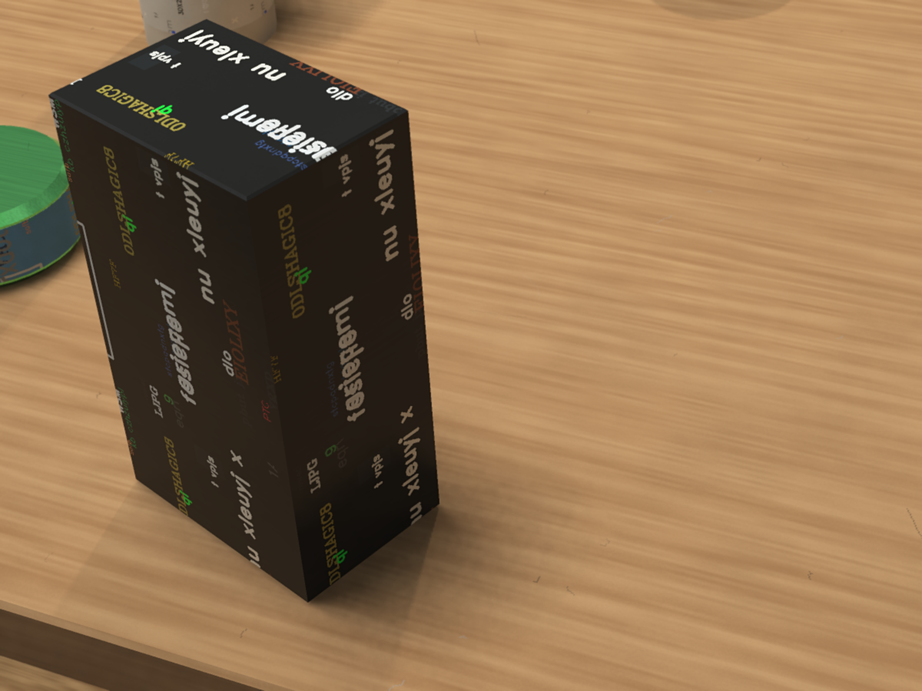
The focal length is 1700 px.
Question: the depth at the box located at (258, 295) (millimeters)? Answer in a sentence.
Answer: From the look of it, the box located at (258, 295) is 484 mm from the camera.

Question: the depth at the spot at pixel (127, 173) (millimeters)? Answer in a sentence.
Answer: From the look of it, the spot at pixel (127, 173) is 504 mm from the camera.

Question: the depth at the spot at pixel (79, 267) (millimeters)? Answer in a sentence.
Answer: From the look of it, the spot at pixel (79, 267) is 722 mm from the camera.

